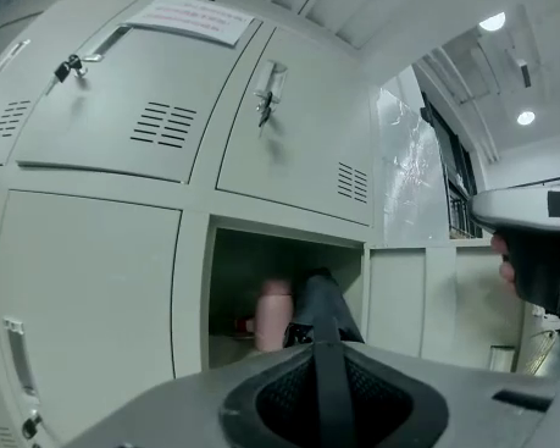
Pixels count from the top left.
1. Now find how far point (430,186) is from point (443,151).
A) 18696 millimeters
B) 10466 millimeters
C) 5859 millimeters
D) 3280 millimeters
D
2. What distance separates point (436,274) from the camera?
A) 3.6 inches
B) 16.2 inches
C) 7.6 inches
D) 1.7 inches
C
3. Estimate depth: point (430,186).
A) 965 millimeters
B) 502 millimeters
B
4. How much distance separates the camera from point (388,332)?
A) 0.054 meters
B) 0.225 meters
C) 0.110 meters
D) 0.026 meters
B
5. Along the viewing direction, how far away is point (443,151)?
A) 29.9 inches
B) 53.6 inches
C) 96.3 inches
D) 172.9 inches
C
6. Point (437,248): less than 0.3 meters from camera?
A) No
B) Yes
B
